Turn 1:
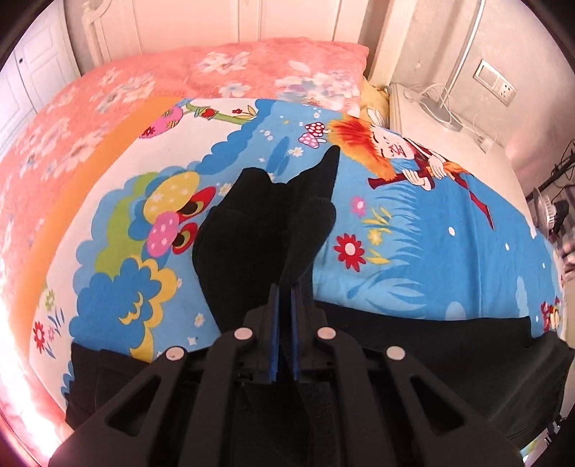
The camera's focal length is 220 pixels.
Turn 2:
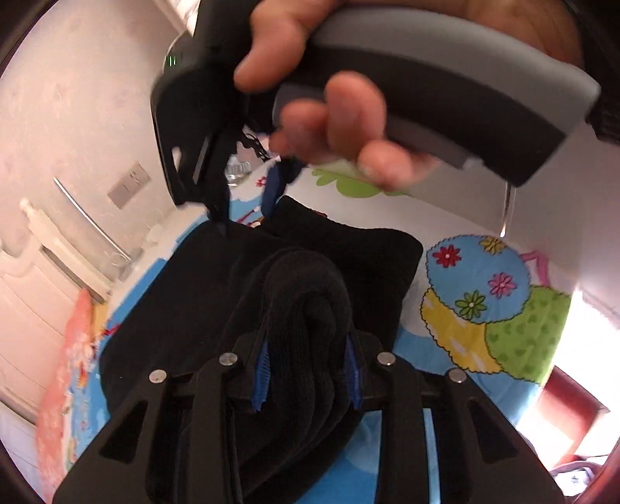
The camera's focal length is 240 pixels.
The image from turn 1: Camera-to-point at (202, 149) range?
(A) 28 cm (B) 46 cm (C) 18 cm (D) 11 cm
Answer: A
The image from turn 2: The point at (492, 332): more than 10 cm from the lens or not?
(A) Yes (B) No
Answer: A
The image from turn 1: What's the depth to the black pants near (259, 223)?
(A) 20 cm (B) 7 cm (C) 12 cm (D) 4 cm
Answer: A
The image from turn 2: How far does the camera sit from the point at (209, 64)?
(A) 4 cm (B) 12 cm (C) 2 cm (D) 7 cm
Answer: D
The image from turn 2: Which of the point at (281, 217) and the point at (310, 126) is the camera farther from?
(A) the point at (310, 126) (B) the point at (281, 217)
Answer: B
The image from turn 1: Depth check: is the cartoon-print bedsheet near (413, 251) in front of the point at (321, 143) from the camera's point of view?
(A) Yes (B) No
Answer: A
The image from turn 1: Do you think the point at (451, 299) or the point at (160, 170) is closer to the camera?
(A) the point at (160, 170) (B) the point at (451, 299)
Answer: B
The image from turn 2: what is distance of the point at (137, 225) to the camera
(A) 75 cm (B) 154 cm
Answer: A
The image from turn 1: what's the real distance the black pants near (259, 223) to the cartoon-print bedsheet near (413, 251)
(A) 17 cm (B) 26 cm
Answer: A
